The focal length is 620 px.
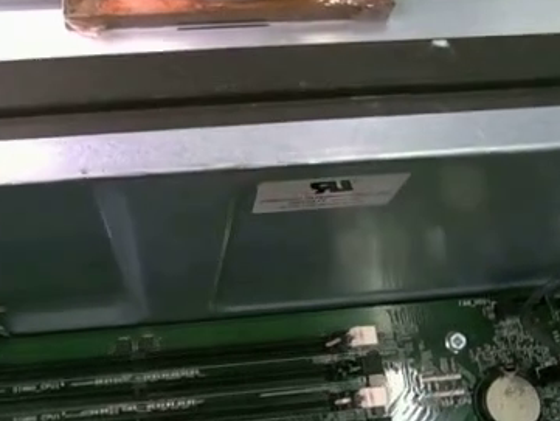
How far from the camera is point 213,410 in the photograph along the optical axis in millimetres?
211

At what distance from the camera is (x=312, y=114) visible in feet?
0.29

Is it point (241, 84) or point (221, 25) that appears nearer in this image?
point (241, 84)

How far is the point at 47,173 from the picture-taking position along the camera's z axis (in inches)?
3.13

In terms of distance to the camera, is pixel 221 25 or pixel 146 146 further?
pixel 221 25

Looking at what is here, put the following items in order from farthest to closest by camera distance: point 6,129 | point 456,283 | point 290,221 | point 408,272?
point 456,283, point 408,272, point 290,221, point 6,129

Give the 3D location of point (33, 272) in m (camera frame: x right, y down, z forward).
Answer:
(-0.065, 0.016, 0.157)

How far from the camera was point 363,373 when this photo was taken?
0.21 meters

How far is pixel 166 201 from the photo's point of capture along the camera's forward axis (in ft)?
0.40

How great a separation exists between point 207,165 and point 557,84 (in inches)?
2.11

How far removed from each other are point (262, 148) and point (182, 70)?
0.02 m

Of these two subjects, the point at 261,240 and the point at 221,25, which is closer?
the point at 261,240

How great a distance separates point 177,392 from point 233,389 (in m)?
0.02

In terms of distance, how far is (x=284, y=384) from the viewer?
218 mm

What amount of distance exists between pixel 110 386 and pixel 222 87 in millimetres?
154

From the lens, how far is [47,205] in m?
0.12

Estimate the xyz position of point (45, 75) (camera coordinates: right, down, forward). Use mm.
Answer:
(-32, -19, 83)

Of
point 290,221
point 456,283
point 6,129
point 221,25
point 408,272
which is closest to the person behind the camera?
point 6,129

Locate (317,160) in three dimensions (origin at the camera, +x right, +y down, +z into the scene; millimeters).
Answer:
(5, -7, 87)

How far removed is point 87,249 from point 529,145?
98 mm

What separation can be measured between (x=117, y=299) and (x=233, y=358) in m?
0.05

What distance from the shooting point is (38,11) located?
283mm

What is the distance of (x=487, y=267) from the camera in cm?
20.8
